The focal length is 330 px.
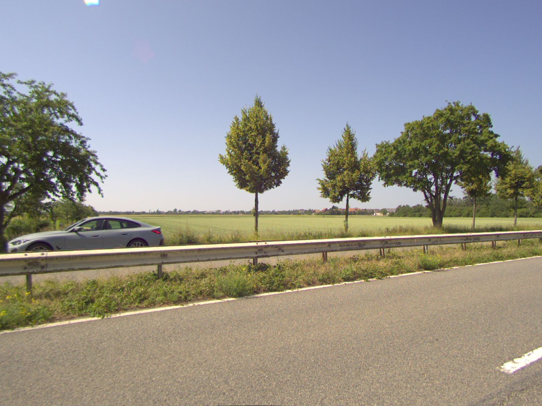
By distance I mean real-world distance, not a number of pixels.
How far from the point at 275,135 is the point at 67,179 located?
14710 mm

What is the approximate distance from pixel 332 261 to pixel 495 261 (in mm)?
5807

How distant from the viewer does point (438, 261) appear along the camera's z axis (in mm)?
9094

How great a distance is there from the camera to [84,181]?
1756 cm

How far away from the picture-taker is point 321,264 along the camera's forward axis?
7655 millimetres

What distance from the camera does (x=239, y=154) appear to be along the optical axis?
23370 mm

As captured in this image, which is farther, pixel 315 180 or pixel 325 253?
pixel 315 180

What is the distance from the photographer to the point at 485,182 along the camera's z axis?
39426mm

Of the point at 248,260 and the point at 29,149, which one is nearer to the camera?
the point at 248,260

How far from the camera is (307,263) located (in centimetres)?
761

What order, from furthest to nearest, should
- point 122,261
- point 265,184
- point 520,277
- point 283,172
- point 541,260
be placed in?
point 283,172 → point 265,184 → point 541,260 → point 520,277 → point 122,261

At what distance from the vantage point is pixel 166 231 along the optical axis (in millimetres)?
11864

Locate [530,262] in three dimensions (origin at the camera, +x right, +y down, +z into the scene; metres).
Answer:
(7.30, 1.62, 9.81)

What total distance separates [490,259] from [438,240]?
4.67 feet

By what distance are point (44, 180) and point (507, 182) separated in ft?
172

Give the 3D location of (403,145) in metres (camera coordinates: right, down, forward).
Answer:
(12.26, -5.14, 31.62)

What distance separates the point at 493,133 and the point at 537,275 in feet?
97.3

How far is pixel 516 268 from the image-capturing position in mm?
8760

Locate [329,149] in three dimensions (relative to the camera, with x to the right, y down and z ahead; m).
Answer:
(5.26, -4.64, 30.62)

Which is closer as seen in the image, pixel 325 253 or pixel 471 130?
pixel 325 253

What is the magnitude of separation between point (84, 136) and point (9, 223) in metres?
24.7

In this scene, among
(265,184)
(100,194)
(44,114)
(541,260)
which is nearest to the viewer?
(541,260)

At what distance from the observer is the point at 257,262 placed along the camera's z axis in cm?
720
